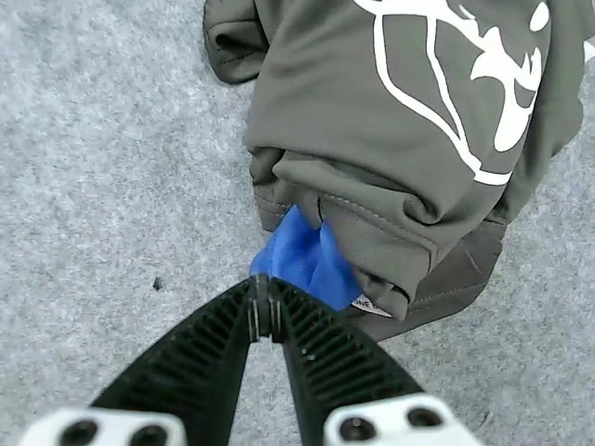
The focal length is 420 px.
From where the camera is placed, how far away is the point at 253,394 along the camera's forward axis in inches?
9.31

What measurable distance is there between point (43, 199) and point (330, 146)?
146mm

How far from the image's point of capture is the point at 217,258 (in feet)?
0.733

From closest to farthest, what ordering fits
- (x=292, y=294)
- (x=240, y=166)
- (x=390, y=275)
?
(x=292, y=294), (x=390, y=275), (x=240, y=166)

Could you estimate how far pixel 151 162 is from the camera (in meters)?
0.214

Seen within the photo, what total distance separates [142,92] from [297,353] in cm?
16.4

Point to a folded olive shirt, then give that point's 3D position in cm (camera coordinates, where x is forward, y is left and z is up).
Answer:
[418, 122], at (17.6, -5.5, 4.0)

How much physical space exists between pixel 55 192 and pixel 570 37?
28.3 cm

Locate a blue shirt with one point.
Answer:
[307,255]

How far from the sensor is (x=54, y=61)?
0.203m

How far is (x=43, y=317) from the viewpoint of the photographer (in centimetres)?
21.9

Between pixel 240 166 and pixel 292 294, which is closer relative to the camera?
pixel 292 294

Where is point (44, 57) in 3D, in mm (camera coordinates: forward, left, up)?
(203, 116, 77)

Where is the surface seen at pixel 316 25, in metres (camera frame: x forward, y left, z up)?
(0.180, -0.012, 0.082)

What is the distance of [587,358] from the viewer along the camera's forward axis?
260 millimetres

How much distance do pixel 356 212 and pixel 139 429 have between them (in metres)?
0.119

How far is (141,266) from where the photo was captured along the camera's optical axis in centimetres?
22.0

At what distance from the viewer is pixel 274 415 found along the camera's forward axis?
0.787 feet

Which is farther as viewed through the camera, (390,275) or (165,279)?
(165,279)
